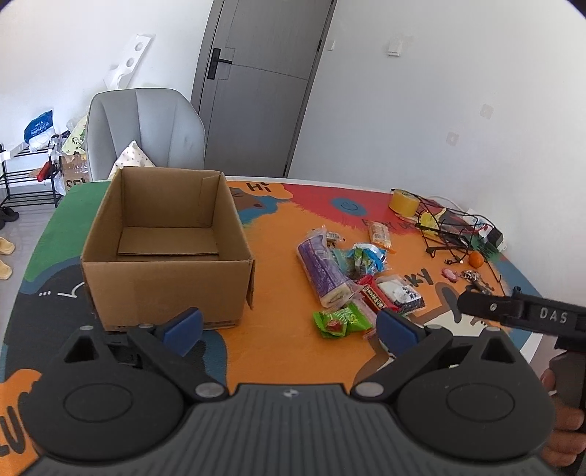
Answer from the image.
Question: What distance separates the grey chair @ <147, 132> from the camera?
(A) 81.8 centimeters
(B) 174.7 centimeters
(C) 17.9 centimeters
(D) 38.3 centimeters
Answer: (A)

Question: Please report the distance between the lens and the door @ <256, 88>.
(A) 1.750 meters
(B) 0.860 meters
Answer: (A)

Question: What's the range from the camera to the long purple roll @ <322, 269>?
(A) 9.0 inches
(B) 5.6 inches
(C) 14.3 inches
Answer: (C)

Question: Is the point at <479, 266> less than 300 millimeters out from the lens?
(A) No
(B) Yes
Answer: (A)

